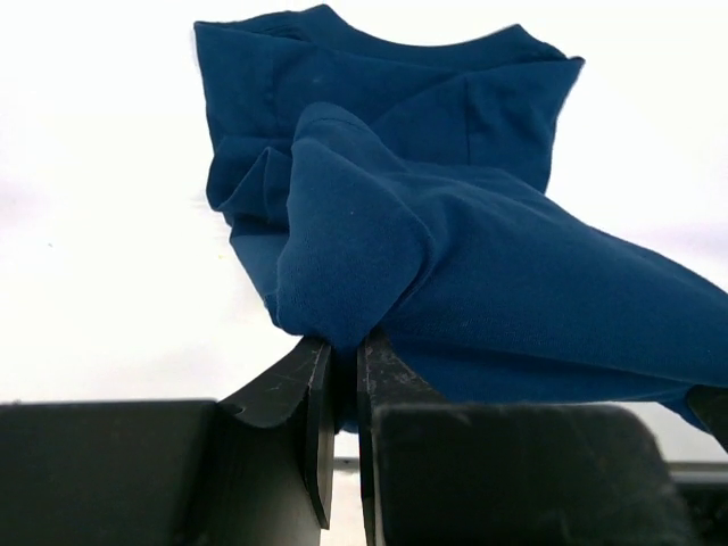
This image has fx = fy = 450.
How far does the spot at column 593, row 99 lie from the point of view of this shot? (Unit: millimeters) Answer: 332
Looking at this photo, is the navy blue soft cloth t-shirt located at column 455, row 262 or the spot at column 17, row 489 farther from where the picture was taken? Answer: navy blue soft cloth t-shirt located at column 455, row 262
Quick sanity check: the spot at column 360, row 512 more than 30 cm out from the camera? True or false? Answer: true
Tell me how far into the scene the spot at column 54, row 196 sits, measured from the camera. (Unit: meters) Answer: 0.300
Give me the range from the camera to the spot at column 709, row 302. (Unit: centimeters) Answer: 15.9
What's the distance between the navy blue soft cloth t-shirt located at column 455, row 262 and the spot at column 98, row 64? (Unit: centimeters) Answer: 28.2
